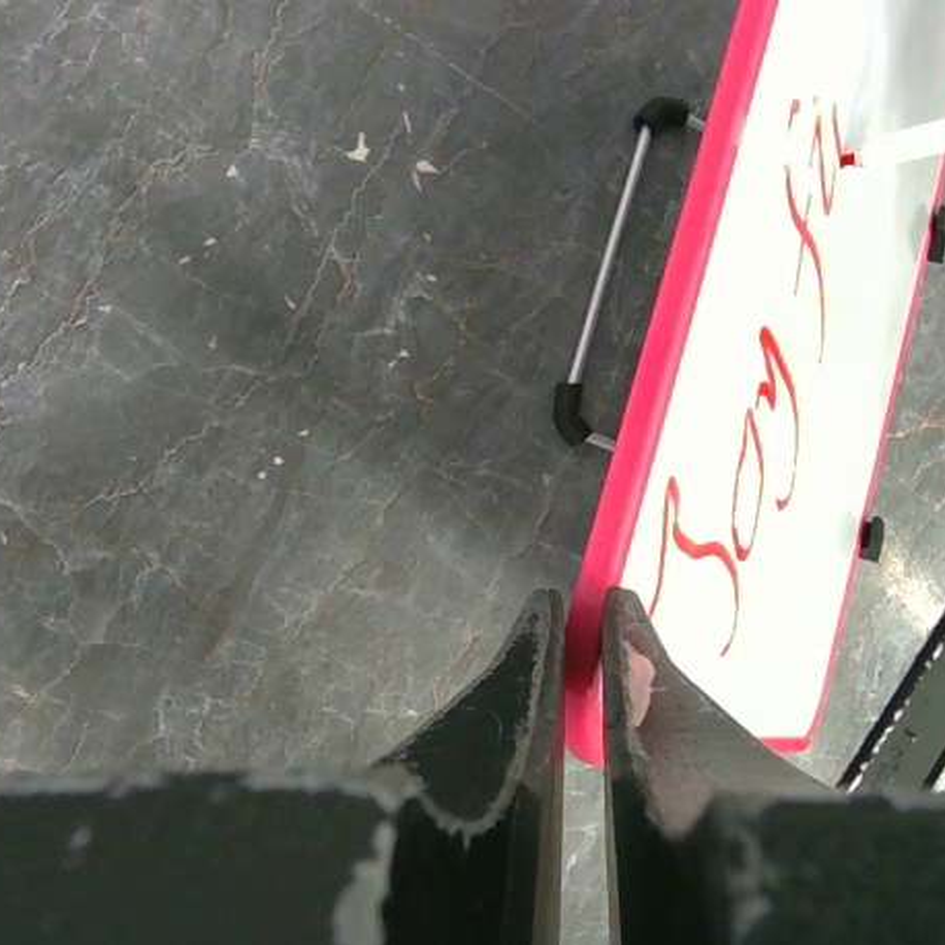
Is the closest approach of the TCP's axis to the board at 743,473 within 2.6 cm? no
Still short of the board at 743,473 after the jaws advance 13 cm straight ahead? no
